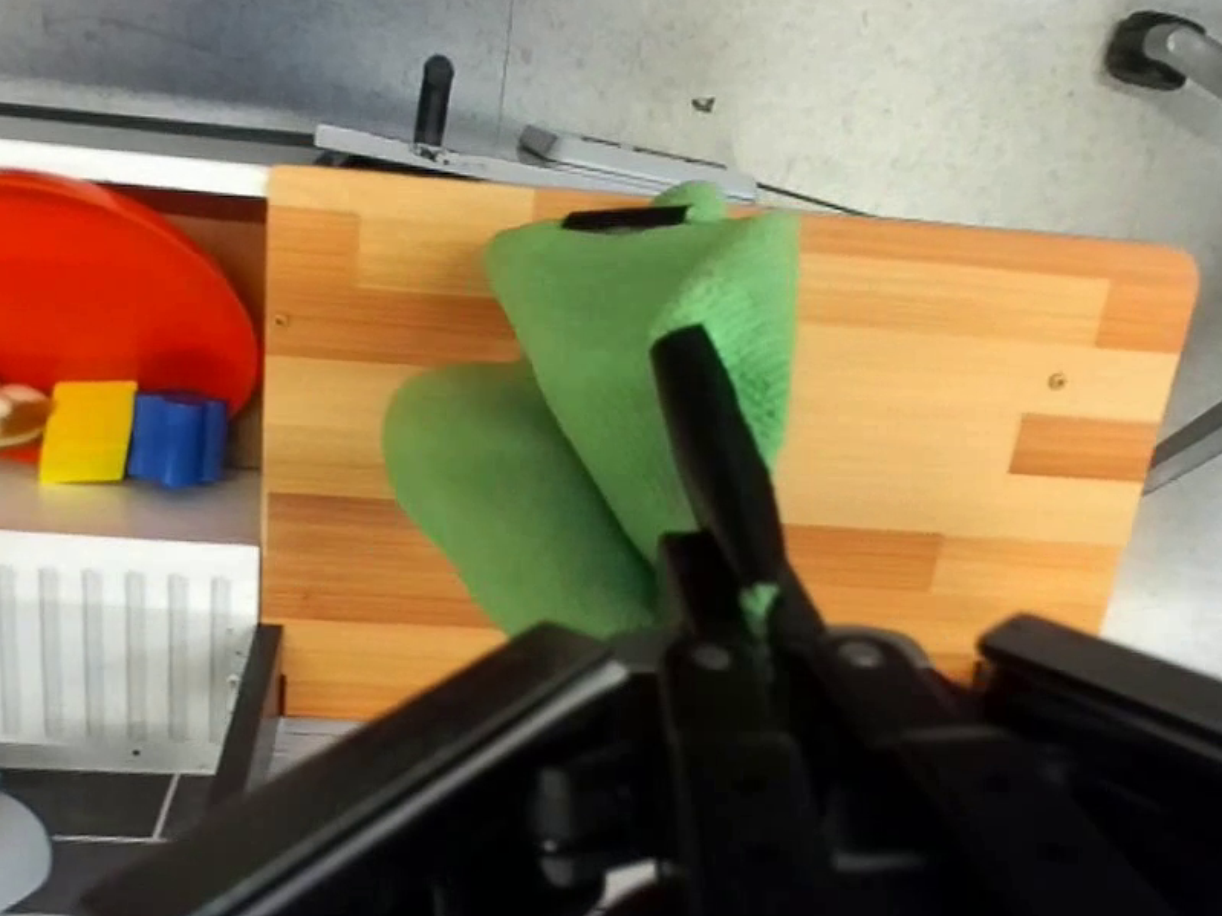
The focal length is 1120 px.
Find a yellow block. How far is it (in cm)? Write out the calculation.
Position in the image: (86, 438)
Endpoints: (81, 482), (93, 382)
Apparent span = √((93 − 81)² + (482 − 382)²) = 101 px
Physical span ≈ 4.9 cm
Depth = focal length × physical span / apparent span = 1120 × 4.9 / 101 = 54.3 cm
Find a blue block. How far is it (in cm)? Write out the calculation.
Position in the image: (181, 419)
Endpoints: (171, 488), (184, 393)
Apparent span = √((184 − 171)² + (488 − 393)²) = 96 px
Physical span ≈ 4.6 cm
Depth = focal length × physical span / apparent span = 1120 × 4.6 / 96 = 53.7 cm
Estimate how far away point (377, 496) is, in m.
0.492
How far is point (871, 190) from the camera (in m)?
1.058
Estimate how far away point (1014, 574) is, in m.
0.538
